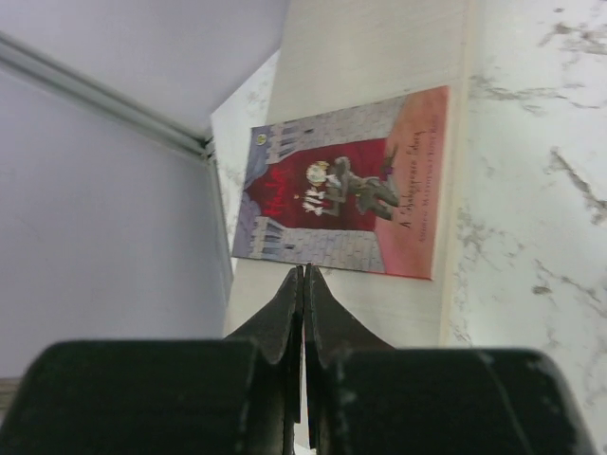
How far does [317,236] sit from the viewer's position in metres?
0.293

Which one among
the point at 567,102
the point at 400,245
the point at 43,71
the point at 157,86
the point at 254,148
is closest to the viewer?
the point at 400,245

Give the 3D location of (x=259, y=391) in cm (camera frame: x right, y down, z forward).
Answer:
(-0.6, 1.8, 4.1)

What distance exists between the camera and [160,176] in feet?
1.780

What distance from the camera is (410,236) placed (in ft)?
0.802

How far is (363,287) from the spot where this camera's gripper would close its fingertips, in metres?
0.120

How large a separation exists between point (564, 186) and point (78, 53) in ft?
1.793

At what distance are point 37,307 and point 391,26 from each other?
0.402 metres

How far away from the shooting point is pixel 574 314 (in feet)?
0.769

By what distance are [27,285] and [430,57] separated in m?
0.400

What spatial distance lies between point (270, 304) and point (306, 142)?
24.0 centimetres

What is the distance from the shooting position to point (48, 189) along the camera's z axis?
404mm

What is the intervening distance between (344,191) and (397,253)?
0.220ft

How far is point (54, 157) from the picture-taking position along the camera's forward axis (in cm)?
42.6

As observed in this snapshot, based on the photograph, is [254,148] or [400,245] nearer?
[400,245]

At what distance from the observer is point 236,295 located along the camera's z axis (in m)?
0.345

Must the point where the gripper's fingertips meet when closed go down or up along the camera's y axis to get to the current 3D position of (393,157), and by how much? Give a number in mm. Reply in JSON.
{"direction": "up", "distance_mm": 69}

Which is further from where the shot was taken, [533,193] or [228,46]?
[228,46]

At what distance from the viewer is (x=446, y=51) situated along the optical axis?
10.20 inches

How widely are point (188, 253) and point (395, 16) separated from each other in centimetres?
38.0

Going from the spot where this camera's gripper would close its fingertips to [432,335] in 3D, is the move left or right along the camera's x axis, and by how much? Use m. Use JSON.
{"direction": "right", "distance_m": 0.076}

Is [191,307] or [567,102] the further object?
[191,307]

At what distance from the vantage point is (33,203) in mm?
384

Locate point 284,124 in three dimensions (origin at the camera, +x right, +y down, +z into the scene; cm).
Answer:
(-2.3, -9.7, 34.7)

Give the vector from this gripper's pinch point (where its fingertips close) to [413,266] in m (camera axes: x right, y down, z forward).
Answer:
(0.069, 0.006, 0.089)

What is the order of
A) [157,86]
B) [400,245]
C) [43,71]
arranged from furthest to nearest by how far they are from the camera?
[157,86] → [43,71] → [400,245]

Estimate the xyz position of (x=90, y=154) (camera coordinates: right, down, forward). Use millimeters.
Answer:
(-277, -95, 468)
